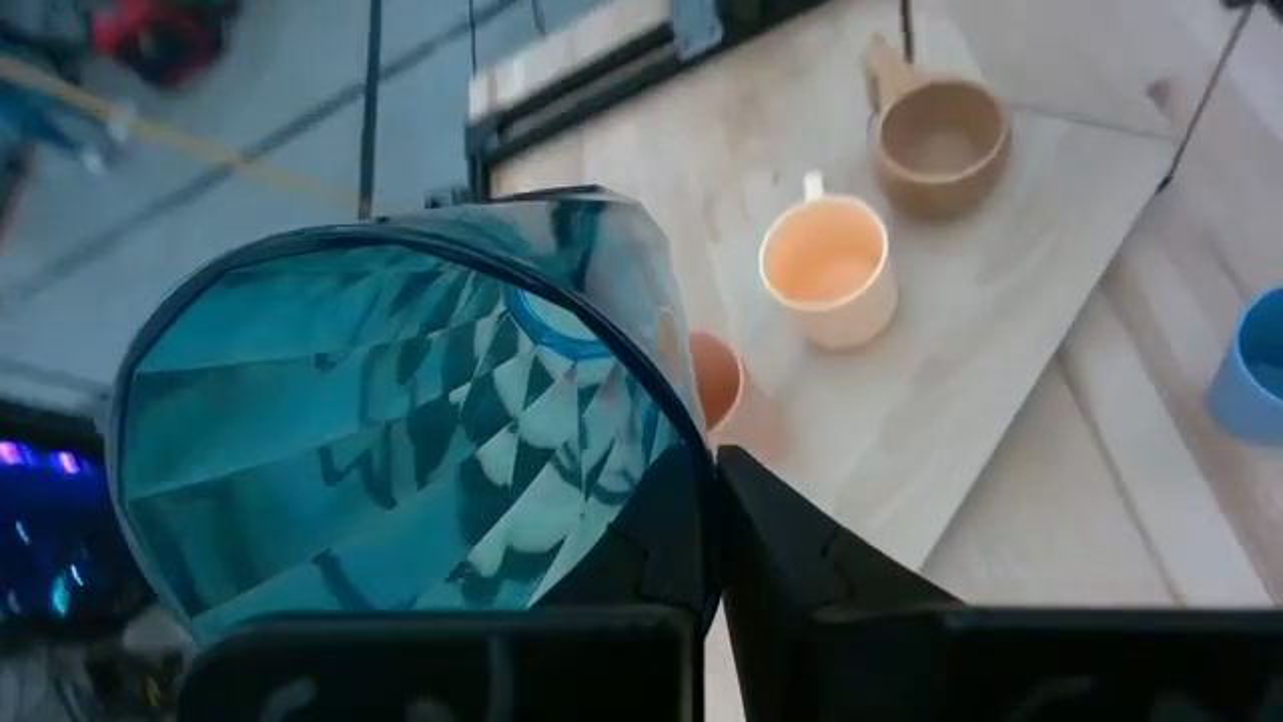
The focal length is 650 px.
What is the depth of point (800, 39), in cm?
68.9
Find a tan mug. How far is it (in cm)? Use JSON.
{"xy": [943, 127], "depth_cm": 49.2}
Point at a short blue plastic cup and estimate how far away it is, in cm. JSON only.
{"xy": [1245, 394], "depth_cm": 35.7}
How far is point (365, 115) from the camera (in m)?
2.67
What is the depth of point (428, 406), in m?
0.16
